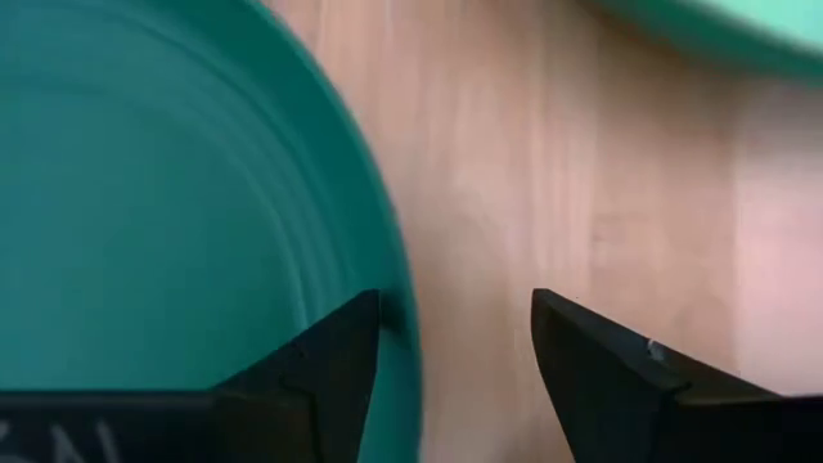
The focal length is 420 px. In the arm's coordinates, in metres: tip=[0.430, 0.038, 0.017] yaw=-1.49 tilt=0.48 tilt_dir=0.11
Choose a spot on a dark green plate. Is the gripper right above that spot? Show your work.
Dark green plate: at (198, 226)
Where the gripper would land: (448, 302)
Error right in the picture ≈ -0.078 m
Error up in the picture ≈ 0.023 m
Picture right, in the arm's axes = (cos(yaw), sin(yaw)) = (cos(-1.49), sin(-1.49)) = (0.081, -0.997)
Picture up, in the arm's axes = (-sin(yaw), cos(yaw)) = (0.997, 0.081)
Move = error right × picture right + error up × picture up = -0.078 × (0.081, -0.997) + 0.023 × (0.997, 0.081) = (0.017, 0.080) m
Target = tip + move = (0.430, 0.038) + (0.017, 0.080) = (0.447, 0.118) m
Length of the move = √(0.017² + 0.080²) = 0.082 m
Lined up (within 0.02 m)? 0.082 ≥ 0.02, so no
